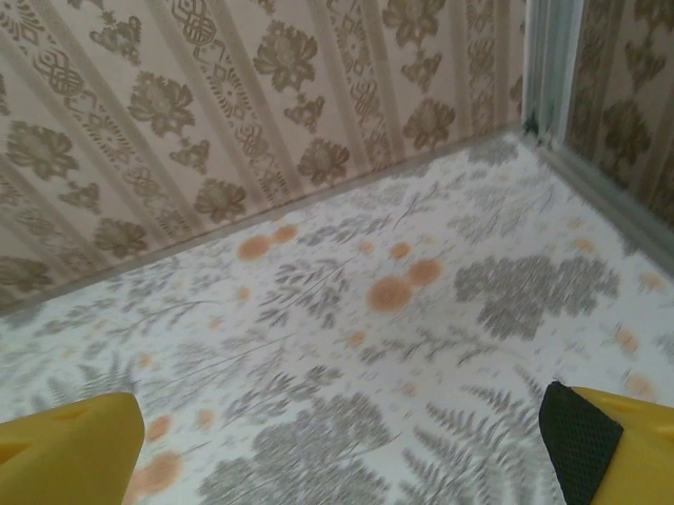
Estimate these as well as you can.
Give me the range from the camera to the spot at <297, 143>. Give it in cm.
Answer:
49.6 centimeters
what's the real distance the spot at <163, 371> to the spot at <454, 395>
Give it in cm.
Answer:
27.2 centimeters
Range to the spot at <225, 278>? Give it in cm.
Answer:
46.3 centimeters
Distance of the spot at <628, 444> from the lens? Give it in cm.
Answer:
6.8 centimeters
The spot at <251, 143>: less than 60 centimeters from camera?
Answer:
yes
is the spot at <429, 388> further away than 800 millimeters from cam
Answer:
no
